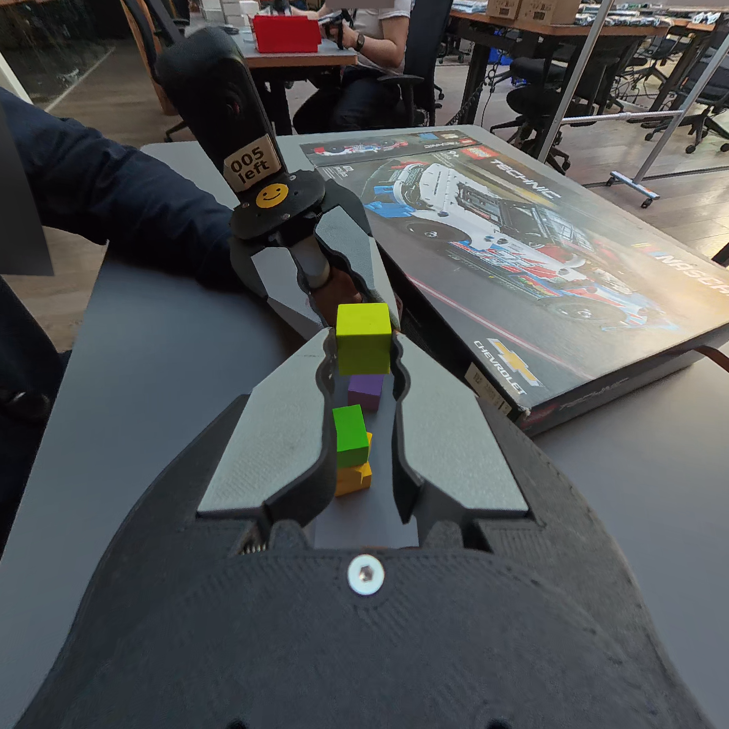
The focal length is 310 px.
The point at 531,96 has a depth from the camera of 2.13 meters.
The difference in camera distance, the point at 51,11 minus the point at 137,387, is 3.62 meters.
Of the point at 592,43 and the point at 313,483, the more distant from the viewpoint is the point at 592,43.
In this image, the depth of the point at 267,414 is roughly 0.09 meters.
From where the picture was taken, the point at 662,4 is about 1.43 meters away.
